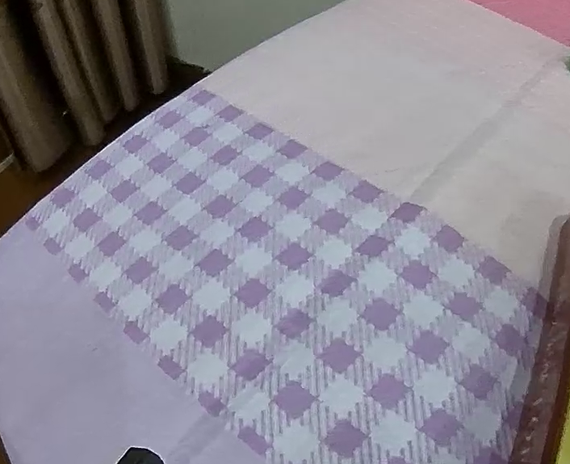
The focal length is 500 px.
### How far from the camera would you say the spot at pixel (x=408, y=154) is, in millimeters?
It's 269 millimeters away.

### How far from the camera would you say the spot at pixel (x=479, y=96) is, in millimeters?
It's 301 millimeters away.

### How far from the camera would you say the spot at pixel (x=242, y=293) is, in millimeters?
It's 223 millimeters away.

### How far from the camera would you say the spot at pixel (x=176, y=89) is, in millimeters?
It's 1142 millimeters away.

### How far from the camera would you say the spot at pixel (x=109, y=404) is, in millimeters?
It's 195 millimeters away.

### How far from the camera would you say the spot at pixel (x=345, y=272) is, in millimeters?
It's 224 millimeters away.

